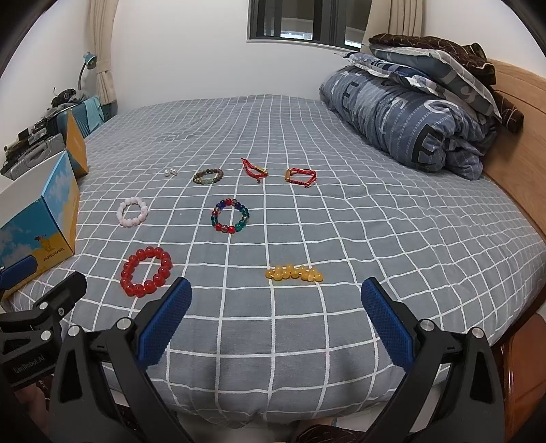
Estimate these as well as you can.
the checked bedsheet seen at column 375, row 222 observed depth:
0.310 m
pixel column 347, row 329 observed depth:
0.172 m
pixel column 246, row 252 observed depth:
0.255 m
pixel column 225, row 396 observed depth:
0.125 m
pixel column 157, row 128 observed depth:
0.796 m
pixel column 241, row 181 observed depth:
0.390 m
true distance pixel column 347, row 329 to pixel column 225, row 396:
0.127 m
